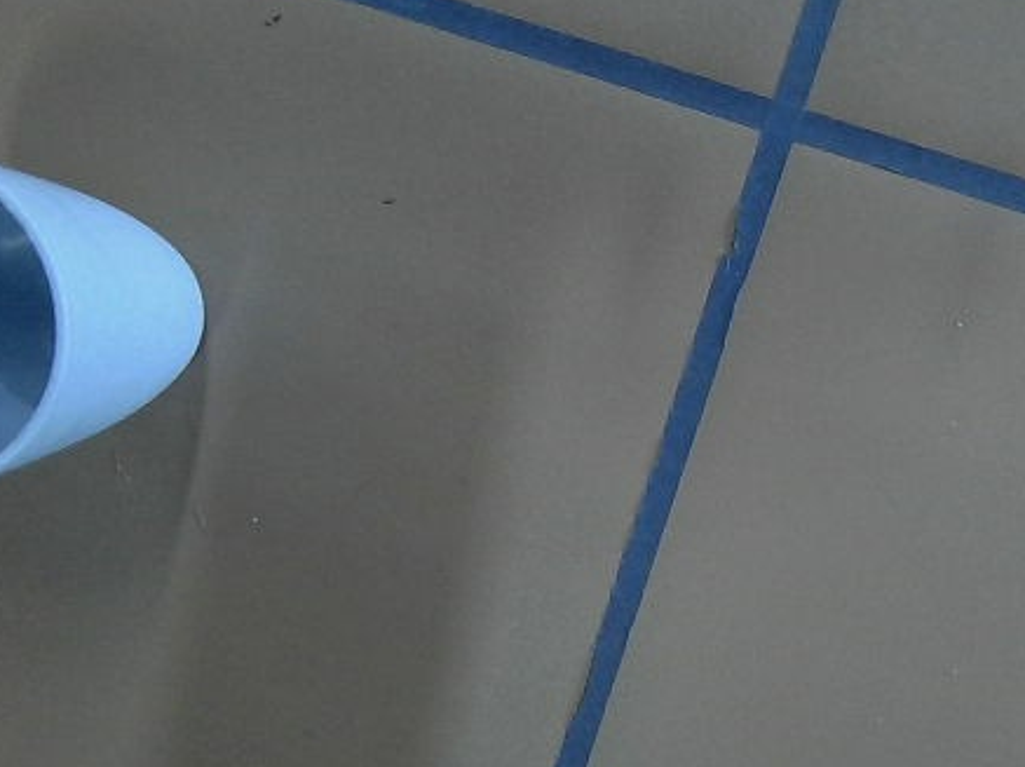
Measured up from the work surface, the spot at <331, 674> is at 0 centimeters.
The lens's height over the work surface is 34 centimeters.
